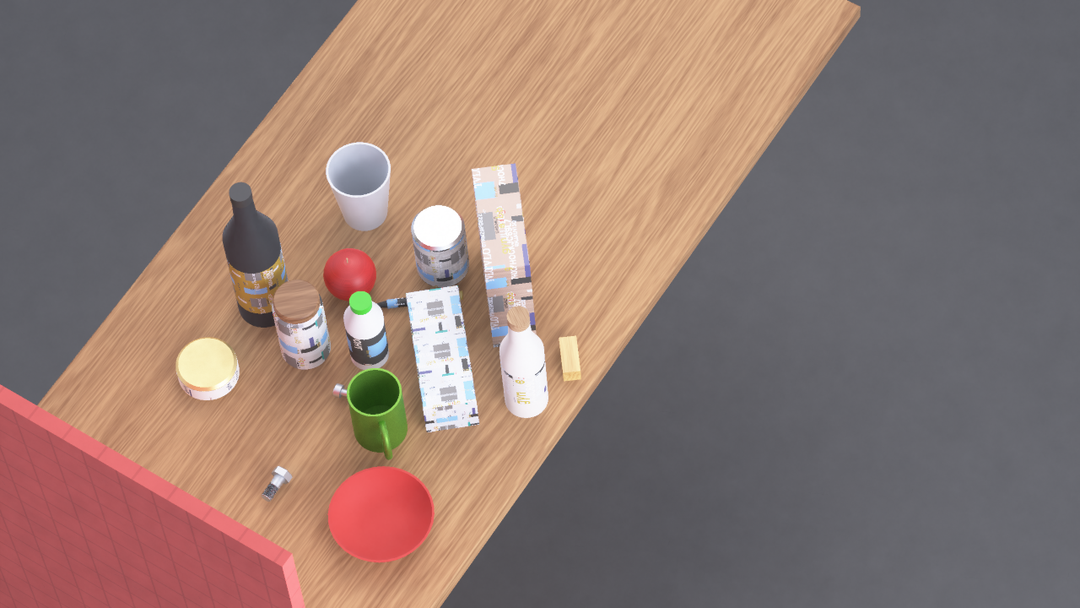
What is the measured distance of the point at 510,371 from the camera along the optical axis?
187.88 inches

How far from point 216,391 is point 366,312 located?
250 mm

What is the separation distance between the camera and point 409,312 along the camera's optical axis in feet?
16.038

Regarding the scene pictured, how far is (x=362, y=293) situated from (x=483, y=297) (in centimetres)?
22.7

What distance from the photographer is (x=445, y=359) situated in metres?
4.850

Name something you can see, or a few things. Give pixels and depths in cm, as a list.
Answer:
- box [503, 246]: 476.8 cm
- bottle [523, 366]: 475.6 cm

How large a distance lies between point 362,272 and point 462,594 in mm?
964

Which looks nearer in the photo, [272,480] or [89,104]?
[272,480]

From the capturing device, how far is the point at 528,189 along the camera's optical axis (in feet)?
16.599

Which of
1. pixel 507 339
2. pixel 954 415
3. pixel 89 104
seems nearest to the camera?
pixel 507 339

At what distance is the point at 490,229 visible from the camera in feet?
15.688

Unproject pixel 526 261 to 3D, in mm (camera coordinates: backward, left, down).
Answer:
(-4755, 19, -57)

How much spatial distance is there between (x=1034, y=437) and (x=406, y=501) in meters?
1.422

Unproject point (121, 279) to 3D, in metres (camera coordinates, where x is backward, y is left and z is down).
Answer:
(-6.060, 0.713, -0.042)

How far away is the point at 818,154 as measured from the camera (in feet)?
20.082

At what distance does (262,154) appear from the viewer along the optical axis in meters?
5.108

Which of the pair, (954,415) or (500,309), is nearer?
(500,309)

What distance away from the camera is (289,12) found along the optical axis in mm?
6316
